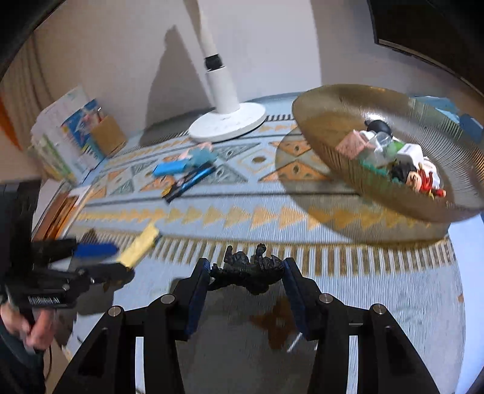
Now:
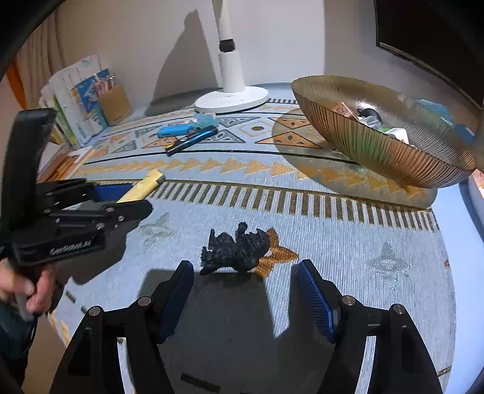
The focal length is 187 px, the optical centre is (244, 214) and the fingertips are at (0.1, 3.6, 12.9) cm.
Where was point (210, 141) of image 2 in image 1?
[209, 181]
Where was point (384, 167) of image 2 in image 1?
[399, 205]
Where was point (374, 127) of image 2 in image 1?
[386, 148]
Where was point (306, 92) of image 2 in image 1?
[308, 112]
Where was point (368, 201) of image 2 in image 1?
[385, 244]
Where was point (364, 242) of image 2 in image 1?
[379, 296]
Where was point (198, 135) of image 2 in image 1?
[195, 175]
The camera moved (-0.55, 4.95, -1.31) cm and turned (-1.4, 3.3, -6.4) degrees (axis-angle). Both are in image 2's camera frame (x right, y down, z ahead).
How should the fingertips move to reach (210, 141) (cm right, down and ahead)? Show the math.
In image 1: (209, 181)
Lens distortion: too large to triangulate
Estimated depth ≈ 24.6 cm
Right of the camera ≈ -4.7 cm
Down from the camera ≈ -10.3 cm
From the fingertips = (right, down, depth) - fingertips = (-4.7, -10.3, 24.6) - (0.1, 3.6, 12.9) = (-4.8, -13.9, 11.7) cm
Between the fingers? no
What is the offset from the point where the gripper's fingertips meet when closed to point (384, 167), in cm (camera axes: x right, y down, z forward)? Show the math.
In image 1: (399, 205)
Lens distortion: too large to triangulate
Estimated depth ≈ 12.2 cm
Right of the camera ≈ 12.0 cm
Down from the camera ≈ -4.1 cm
From the fingertips = (right, down, depth) - fingertips = (12.0, -4.1, 12.2) - (0.1, 3.6, 12.9) = (11.9, -7.7, -0.7) cm
Between the fingers? no
